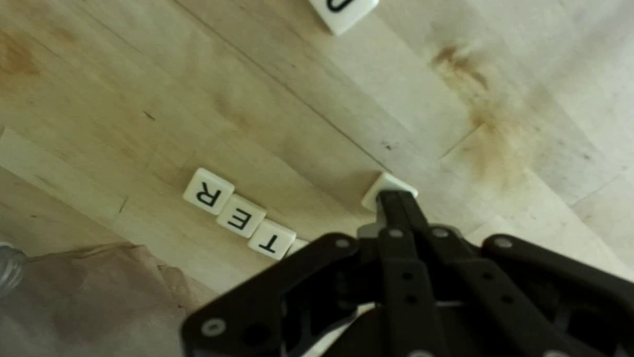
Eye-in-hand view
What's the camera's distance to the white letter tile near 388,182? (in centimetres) 17.0 cm
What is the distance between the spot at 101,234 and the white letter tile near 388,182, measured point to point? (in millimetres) 150 mm
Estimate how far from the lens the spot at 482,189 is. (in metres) 0.168 m
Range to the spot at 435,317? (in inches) 3.2 in
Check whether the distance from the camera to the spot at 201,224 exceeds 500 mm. no
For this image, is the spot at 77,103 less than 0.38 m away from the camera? yes
